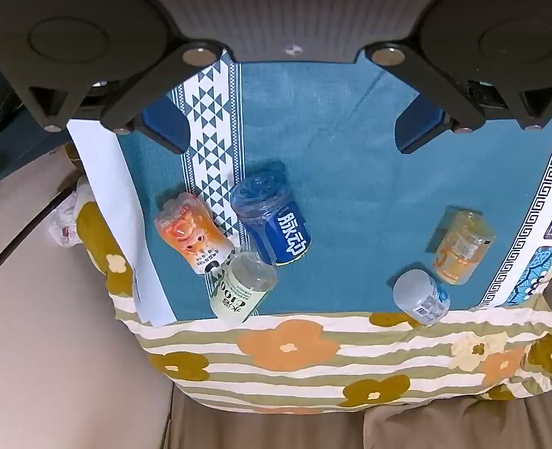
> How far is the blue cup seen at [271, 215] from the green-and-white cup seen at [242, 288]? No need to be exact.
114 mm
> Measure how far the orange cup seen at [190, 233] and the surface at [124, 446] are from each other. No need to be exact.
1060 mm
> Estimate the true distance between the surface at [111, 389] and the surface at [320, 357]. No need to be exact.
722 mm
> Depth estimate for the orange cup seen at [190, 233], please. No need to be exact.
331 mm
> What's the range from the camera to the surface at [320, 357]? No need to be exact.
910 mm
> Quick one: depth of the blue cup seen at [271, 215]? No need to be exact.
303 mm
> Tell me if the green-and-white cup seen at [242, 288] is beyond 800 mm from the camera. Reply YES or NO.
NO
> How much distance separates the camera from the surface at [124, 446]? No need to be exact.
860 mm
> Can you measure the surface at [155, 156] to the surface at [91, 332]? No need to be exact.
808 mm
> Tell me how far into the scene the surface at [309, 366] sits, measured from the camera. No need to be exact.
941 mm
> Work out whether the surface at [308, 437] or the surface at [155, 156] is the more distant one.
the surface at [308, 437]
